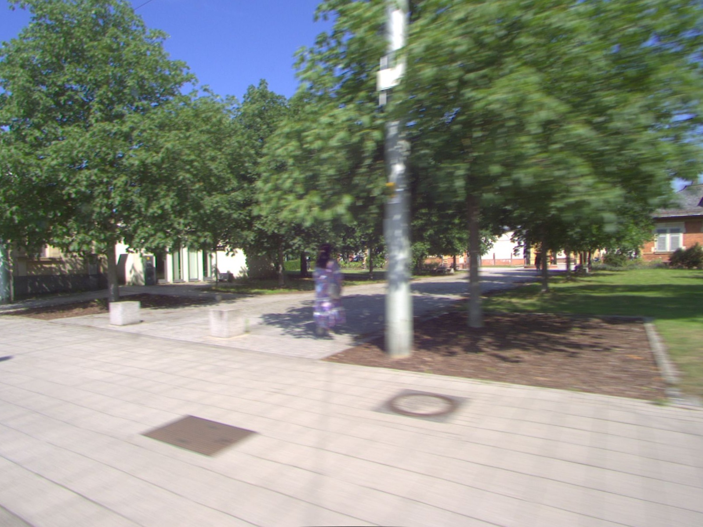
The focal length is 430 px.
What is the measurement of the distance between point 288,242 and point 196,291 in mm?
4632

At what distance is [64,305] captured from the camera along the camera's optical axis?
45.8ft

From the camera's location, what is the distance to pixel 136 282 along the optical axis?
22.4 metres

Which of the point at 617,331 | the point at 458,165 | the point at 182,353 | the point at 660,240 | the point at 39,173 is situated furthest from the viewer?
the point at 660,240

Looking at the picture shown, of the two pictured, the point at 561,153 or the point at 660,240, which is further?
the point at 660,240

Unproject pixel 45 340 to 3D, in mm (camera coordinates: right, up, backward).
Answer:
(-5805, -1409, -8150)

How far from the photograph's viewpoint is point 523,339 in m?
7.22

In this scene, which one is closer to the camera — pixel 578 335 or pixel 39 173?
pixel 578 335

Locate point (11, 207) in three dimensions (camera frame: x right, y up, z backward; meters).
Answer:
(-10.19, 1.61, -12.95)

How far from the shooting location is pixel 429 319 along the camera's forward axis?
394 inches

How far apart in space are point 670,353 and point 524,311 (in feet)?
16.4

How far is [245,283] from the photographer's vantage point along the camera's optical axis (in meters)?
24.0

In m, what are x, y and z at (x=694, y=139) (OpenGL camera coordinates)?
(4.08, 1.41, -5.16)

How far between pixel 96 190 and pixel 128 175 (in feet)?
4.47

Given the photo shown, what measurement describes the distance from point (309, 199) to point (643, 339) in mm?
5542

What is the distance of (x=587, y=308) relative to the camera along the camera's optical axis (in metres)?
10.9

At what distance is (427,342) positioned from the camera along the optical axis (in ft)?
23.2

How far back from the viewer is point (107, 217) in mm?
14450

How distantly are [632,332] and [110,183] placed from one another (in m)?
12.4

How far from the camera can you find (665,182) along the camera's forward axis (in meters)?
4.90

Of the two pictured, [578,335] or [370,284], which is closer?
[370,284]

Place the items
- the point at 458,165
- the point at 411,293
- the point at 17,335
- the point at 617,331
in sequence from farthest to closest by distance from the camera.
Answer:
the point at 411,293, the point at 17,335, the point at 617,331, the point at 458,165

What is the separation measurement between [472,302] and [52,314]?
12426 millimetres
